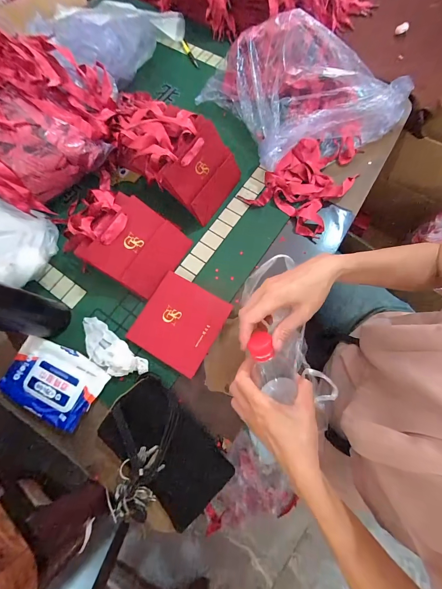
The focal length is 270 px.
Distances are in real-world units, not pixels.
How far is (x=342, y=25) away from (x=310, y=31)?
289mm

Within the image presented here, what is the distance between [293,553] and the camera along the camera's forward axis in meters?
0.806

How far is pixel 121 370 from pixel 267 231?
357 mm

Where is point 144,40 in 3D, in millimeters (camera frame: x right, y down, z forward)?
(-180, -604, 604)

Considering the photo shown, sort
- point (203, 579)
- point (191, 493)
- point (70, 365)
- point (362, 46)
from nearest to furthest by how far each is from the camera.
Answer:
point (191, 493)
point (70, 365)
point (362, 46)
point (203, 579)

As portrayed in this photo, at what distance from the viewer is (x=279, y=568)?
80.1cm

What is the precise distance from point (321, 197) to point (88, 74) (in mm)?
531

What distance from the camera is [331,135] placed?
0.508 meters

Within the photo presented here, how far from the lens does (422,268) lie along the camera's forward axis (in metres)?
0.365

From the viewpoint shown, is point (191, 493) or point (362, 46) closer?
point (191, 493)

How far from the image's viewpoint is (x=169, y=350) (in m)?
0.478

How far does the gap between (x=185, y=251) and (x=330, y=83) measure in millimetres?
448

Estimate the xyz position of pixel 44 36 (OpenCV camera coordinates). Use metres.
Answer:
(-0.340, -0.502, 0.506)

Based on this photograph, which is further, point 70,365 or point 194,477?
point 70,365

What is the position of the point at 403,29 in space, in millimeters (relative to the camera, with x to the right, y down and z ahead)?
(470, -683, 608)

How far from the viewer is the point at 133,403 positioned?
0.445m

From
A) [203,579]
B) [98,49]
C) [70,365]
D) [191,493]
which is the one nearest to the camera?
[191,493]

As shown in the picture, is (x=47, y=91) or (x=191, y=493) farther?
(x=47, y=91)

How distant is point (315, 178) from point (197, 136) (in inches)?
9.64

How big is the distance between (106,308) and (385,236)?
86.1cm

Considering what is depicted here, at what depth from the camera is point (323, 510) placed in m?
0.288

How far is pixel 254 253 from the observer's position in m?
0.518

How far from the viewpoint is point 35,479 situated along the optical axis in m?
0.427
